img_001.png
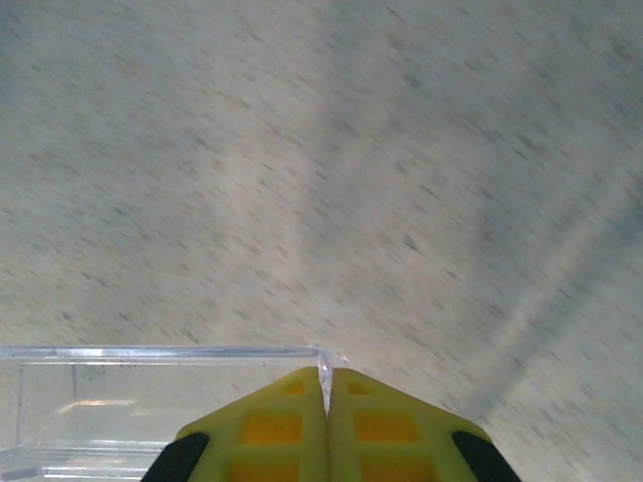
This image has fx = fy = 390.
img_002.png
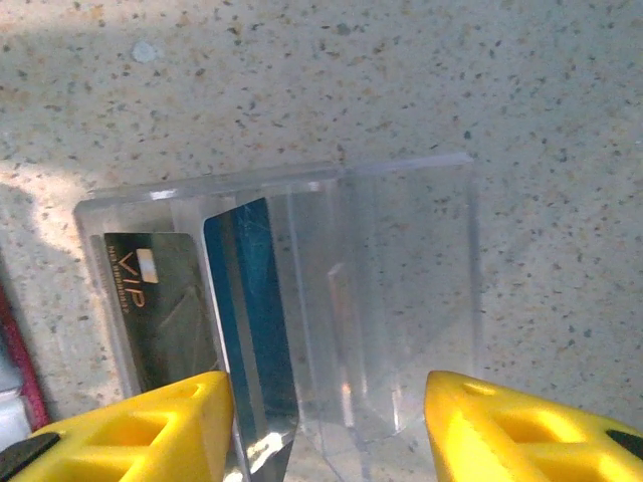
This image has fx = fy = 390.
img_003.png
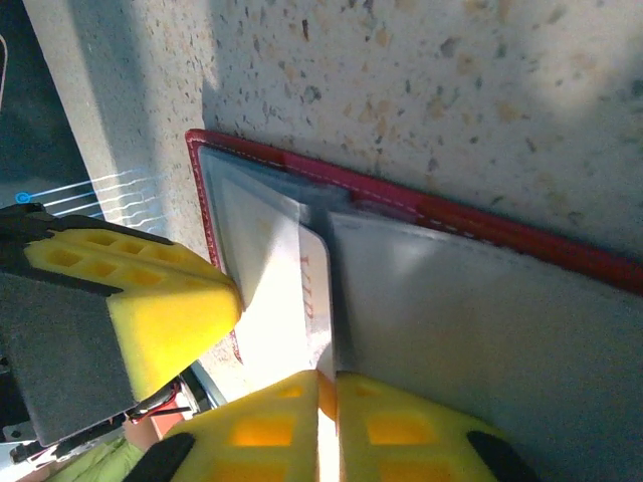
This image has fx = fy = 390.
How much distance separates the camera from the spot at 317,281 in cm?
approx. 8.6 centimeters
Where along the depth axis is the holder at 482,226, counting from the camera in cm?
approx. 5.7 centimeters
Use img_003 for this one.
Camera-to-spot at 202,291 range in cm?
approx. 12.2 centimeters
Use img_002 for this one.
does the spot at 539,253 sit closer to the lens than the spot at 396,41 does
no
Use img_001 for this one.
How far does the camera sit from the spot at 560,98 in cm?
approx. 14.7 centimeters
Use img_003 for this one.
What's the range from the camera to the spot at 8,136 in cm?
approx. 53.1 centimeters
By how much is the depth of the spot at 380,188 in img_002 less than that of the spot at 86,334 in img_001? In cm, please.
5.5 centimeters
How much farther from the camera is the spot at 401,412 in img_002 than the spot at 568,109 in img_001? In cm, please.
3.0 centimeters
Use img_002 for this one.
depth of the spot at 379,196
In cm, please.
approx. 15.6 centimeters
